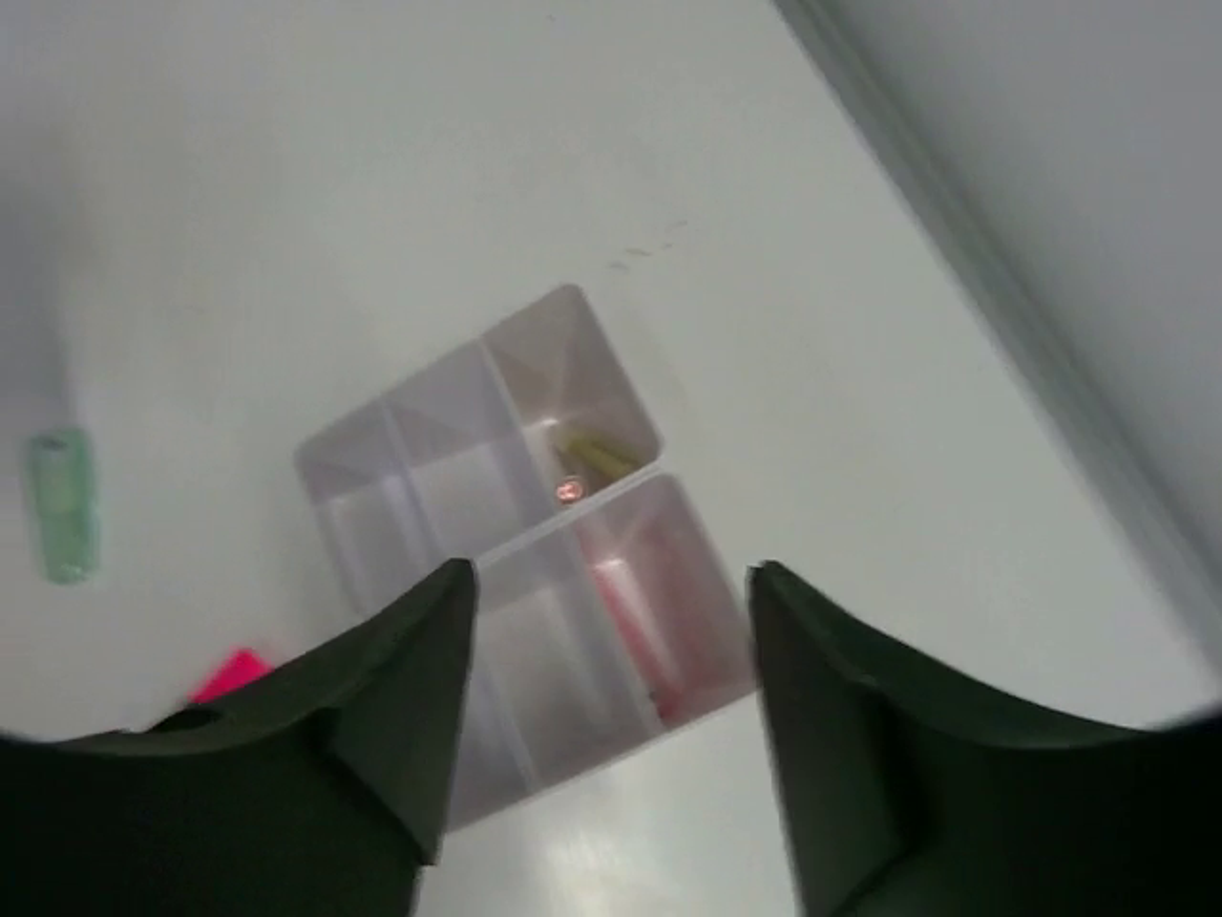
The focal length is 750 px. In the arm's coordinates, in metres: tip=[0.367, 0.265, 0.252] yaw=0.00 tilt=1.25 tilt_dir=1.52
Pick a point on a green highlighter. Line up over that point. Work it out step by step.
Green highlighter: pixel (58, 457)
Going straight down, the gripper lands at: (536, 698)
Offset right in the picture ≈ -0.256 m
Offset up in the picture ≈ 0.119 m
Picture right, in the arm's axes = (cos(yaw), sin(yaw)) = (cos(0.00), sin(0.00)) = (1.000, 0.000)
Picture up, in the arm's axes = (-sin(yaw), cos(yaw)) = (0.000, 1.000)
Move = offset right · picture right + offset up · picture up = -0.256 · (1.000, 0.000) + 0.119 · (0.000, 1.000) = (-0.256, 0.119) m
Target = tip + move = (0.367, 0.265) + (-0.256, 0.119) = (0.111, 0.384) m
Distance to move = √((-0.256)² + 0.119²) = 0.282 m
Lined up to begin with (within 0.02 m)? 0.282 ≥ 0.02, so no
